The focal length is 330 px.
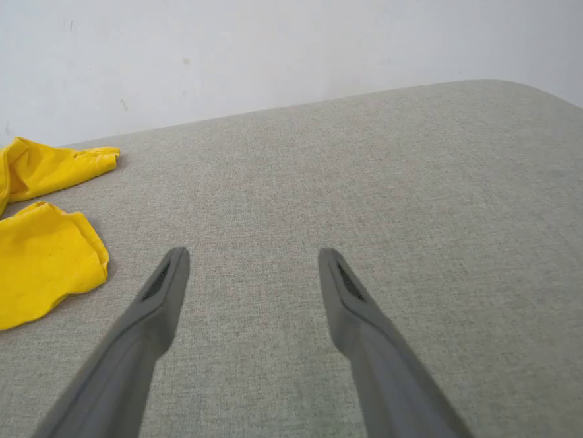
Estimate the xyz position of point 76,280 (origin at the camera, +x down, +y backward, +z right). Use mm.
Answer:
(36, -176, -125)

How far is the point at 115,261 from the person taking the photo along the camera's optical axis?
0.20m

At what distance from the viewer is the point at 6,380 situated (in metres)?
0.15

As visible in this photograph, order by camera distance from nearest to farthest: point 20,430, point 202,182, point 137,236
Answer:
point 20,430
point 137,236
point 202,182

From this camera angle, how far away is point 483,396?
0.14 meters

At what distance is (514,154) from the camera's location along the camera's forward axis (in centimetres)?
26.0

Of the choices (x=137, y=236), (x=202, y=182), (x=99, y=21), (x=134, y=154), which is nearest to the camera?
(x=137, y=236)

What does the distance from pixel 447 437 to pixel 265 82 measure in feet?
1.72

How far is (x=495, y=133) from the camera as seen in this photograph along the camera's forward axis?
287 mm

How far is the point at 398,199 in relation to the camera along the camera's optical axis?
0.735 ft

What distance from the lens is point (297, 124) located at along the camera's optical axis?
0.34m

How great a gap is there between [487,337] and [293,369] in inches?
3.48

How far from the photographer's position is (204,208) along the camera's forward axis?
0.757 ft

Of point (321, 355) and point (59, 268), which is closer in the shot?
point (321, 355)

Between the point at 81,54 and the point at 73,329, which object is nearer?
the point at 73,329

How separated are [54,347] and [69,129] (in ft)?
1.64

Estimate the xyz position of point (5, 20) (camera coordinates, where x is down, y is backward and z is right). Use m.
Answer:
(-0.290, -0.412, -0.415)

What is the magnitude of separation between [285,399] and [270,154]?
19.9cm

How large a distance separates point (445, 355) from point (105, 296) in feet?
0.58

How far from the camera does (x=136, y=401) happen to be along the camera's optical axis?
6.3 centimetres

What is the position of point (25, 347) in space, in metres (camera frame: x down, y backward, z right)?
(0.069, -0.158, -0.143)

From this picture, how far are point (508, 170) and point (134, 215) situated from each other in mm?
272

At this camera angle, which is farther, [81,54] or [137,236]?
[81,54]
